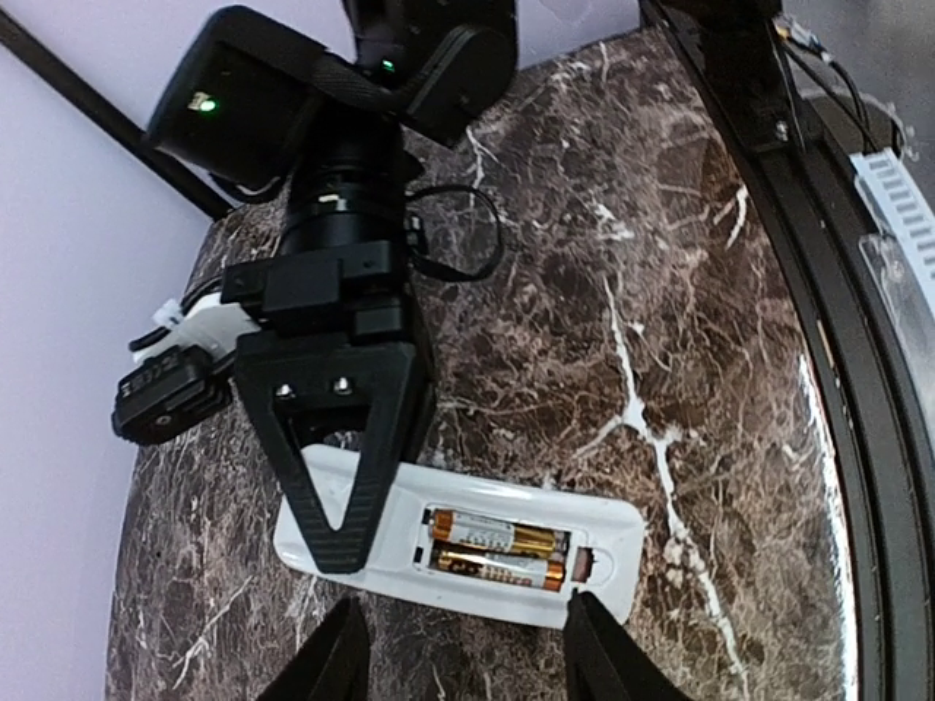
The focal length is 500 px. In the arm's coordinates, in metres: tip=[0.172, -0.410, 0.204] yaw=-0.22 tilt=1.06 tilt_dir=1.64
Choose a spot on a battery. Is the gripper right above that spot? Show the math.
Battery: at (517, 570)
Where the gripper would land: (626, 617)
Offset right in the picture: about -0.013 m
Offset up in the picture: about 0.019 m
Picture right, in the arm's axes = (cos(yaw), sin(yaw)) = (cos(-0.22), sin(-0.22)) = (0.976, -0.218)
Picture up, in the arm's axes = (-sin(yaw), cos(yaw)) = (0.218, 0.976)
Move = offset right * picture right + offset up * picture up = -0.013 * (0.976, -0.218) + 0.019 * (0.218, 0.976) = (-0.009, 0.021) m
Target = tip + move = (0.172, -0.410) + (-0.009, 0.021) = (0.163, -0.389) m
Length of the move = sqrt((-0.009)^2 + 0.021^2) = 0.023 m
Lined up (within 0.02 m)? 0.023 >= 0.02, so no
